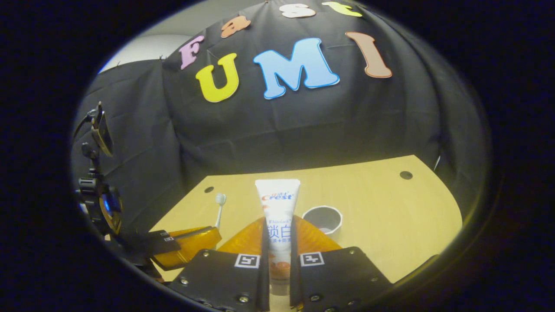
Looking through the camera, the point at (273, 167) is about 72.5 cm away.
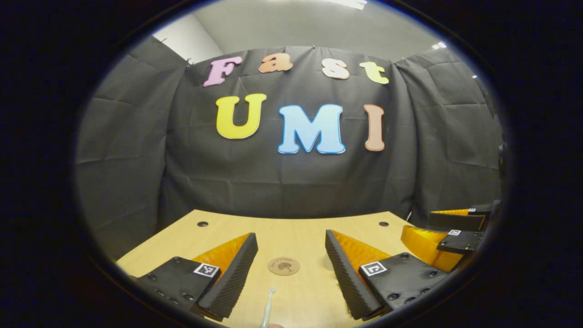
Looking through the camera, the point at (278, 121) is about 73.4 cm away.
